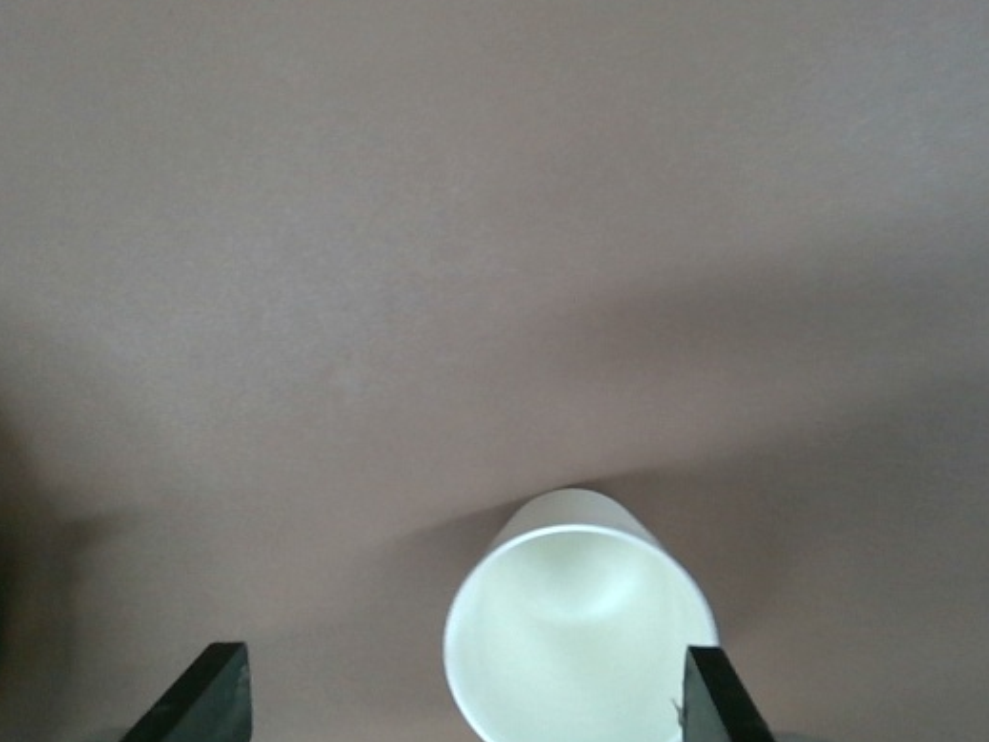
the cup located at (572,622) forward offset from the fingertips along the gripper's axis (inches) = 4.8
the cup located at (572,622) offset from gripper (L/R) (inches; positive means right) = 1.3
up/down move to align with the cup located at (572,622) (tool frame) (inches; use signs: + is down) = 1.3
